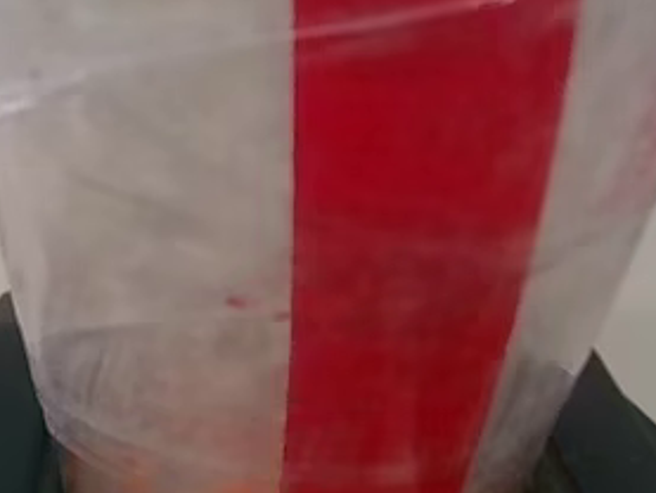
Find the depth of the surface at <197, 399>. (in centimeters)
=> Looks like 6.1 centimeters.
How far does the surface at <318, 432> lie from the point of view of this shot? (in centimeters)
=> It's about 6.1 centimeters away.
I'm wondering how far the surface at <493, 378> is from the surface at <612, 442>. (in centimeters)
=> It's about 1.0 centimeters.
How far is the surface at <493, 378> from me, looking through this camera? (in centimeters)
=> Roughly 6.4 centimeters from the viewpoint.
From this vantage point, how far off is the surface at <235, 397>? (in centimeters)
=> Depth: 6.0 centimeters.
